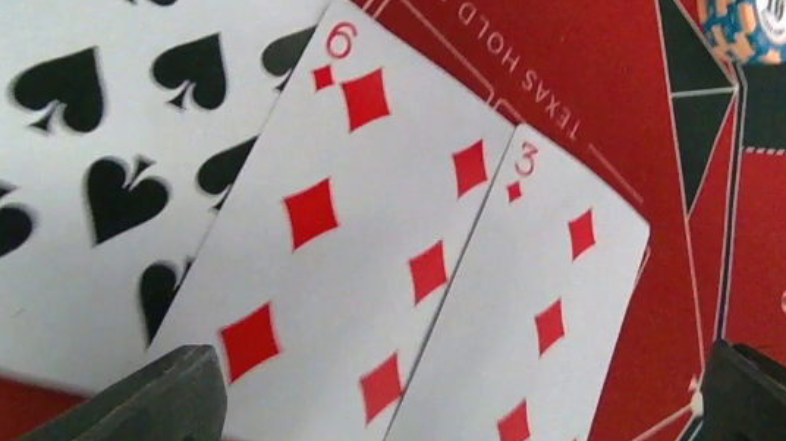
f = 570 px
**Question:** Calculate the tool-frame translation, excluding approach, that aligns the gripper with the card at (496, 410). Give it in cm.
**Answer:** 0.8 to the right and 3.9 down

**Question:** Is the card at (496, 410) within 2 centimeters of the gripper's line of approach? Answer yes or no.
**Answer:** No.

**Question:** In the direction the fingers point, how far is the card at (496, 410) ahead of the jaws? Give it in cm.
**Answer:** 2.9

